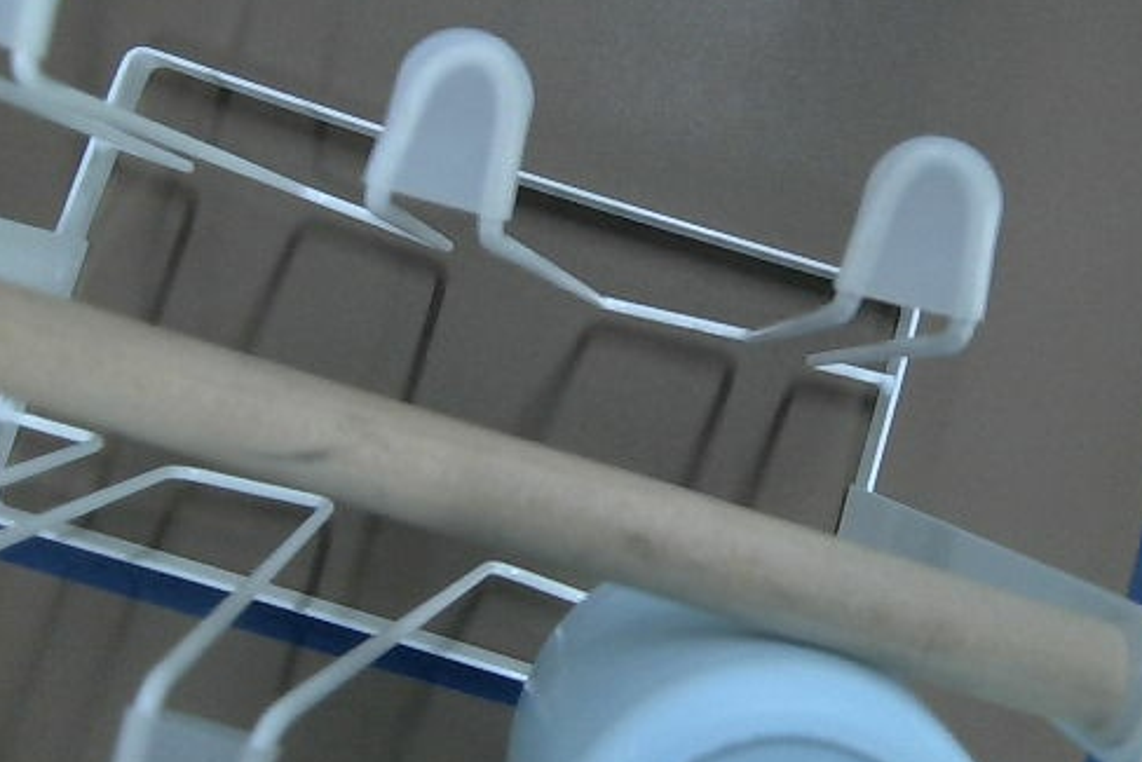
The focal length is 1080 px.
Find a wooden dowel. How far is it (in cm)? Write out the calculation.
Pixel: (566, 514)
Opposite edges: (490, 547), (523, 442)
Size in pixels = √((523 - 490)² + (547 - 442)²) = 110 px
True size ≈ 1.3 cm
Distance from the camera = focal length · true size / size in pixels = 1080 · 1.3 / 110 = 12.8 cm
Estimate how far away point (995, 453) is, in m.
0.310
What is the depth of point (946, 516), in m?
0.308
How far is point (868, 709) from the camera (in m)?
0.142
